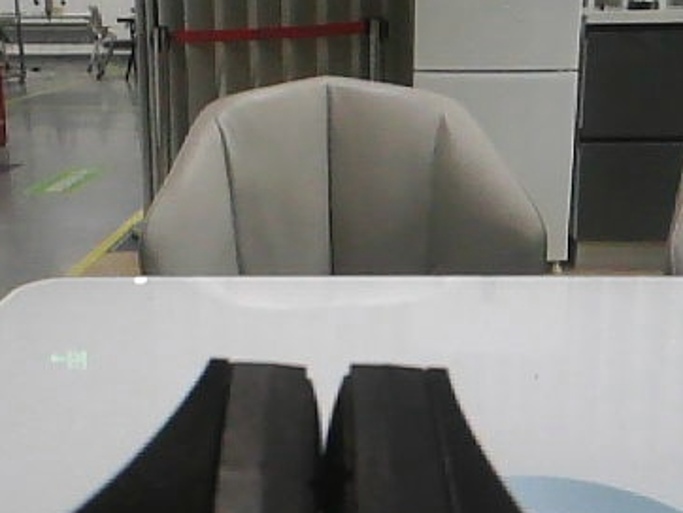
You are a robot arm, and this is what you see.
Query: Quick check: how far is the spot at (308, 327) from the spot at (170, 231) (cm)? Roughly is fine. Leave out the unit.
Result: 34
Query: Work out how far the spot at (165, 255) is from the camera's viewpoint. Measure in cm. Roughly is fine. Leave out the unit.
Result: 107
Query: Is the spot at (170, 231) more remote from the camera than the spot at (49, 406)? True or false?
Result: True.
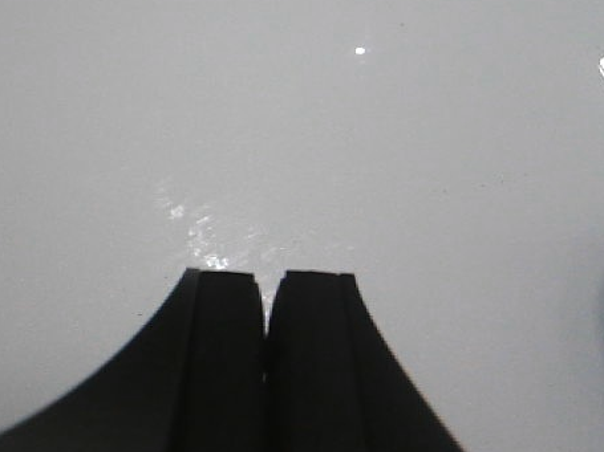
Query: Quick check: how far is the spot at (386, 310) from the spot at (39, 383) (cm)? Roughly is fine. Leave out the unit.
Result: 21
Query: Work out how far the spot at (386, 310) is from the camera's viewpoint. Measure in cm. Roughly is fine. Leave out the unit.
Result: 40
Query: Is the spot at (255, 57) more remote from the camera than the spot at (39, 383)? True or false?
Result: True.
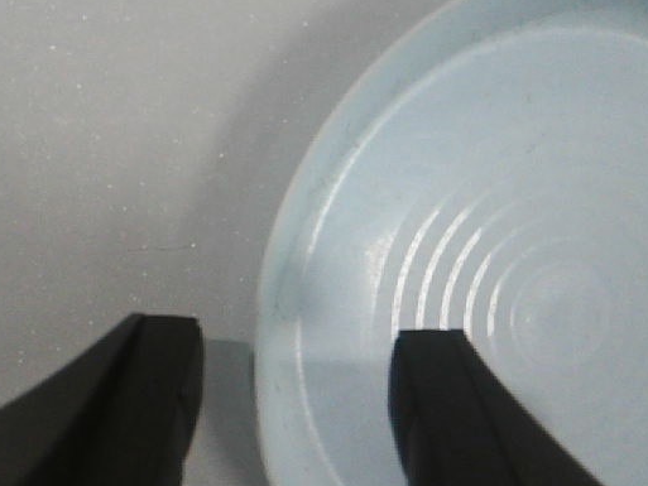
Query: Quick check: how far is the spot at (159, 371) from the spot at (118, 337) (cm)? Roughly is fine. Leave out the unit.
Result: 1
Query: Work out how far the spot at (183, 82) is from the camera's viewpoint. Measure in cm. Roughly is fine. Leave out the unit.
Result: 14
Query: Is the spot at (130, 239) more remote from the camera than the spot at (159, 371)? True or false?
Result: True.
